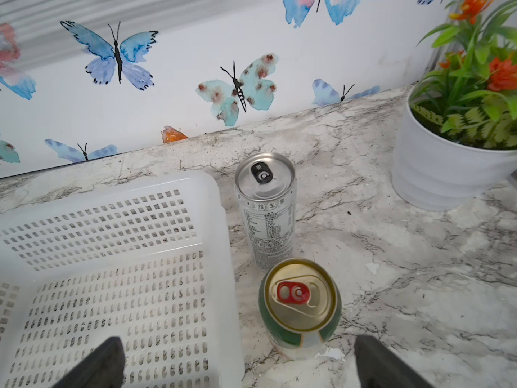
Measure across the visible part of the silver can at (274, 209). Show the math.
Real span ~ 4.9 cm
Edge pixels: (240, 214), (294, 207)
Span in pixels = sqrt((294 - 240)**2 + (214 - 207)**2) = 54 px
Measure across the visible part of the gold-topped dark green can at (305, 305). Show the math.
Real span ~ 6.0 cm
Edge pixels: (263, 321), (339, 293)
Span in pixels = sqrt((339 - 263)**2 + (321 - 293)**2) = 81 px
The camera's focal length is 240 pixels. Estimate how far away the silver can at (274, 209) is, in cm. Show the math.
Distance from the camera = focal length * real span / span in pixels = 240 * 4.9 / 54 = 21.8 cm
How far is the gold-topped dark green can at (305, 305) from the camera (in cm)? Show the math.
Distance from the camera = focal length * real span / span in pixels = 240 * 6.0 / 81 = 17.8 cm
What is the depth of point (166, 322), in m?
0.303
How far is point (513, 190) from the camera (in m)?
0.317
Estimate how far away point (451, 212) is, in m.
0.316
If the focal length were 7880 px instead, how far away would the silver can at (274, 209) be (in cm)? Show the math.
Distance from the camera = focal length * real span / span in pixels = 7880 * 4.9 / 54 = 715.0 cm
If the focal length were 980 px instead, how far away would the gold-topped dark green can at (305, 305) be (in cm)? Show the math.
Distance from the camera = focal length * real span / span in pixels = 980 * 6.0 / 81 = 72.6 cm
